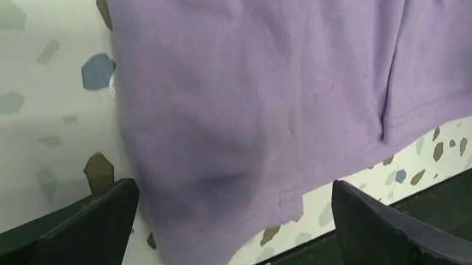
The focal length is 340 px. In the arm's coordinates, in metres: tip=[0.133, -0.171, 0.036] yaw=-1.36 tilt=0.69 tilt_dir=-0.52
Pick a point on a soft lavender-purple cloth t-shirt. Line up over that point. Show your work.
Soft lavender-purple cloth t-shirt: at (289, 51)
Where the gripper would land: (210, 164)
Offset right in the picture ≈ 0.049 m
Offset up in the picture ≈ 0.053 m
Picture right, in the arm's axes = (cos(yaw), sin(yaw)) = (cos(-1.36), sin(-1.36)) = (0.209, -0.978)
Picture up, in the arm's axes = (-sin(yaw), cos(yaw)) = (0.978, 0.209)
Move = offset right × picture right + offset up × picture up = 0.049 × (0.209, -0.978) + 0.053 × (0.978, 0.209) = (0.062, -0.037) m
New position = tip + move = (0.133, -0.171) + (0.062, -0.037) = (0.195, -0.208) m
Length of the move = √(0.062² + (-0.037)²) = 0.072 m
Lined up already (within 0.02 m)? 0.072 ≥ 0.02, so no
